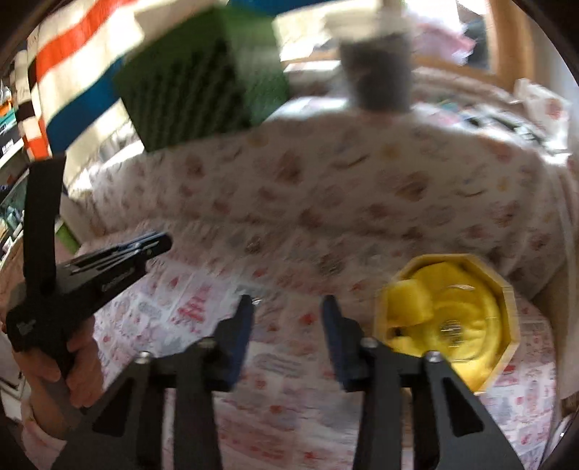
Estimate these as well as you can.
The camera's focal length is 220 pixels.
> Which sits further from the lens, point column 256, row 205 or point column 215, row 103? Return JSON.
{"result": "point column 256, row 205"}
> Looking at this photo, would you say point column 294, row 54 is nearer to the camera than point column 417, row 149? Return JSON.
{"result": false}
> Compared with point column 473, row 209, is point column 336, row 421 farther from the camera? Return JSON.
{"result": false}
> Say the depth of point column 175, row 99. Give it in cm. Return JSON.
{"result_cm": 16.6}
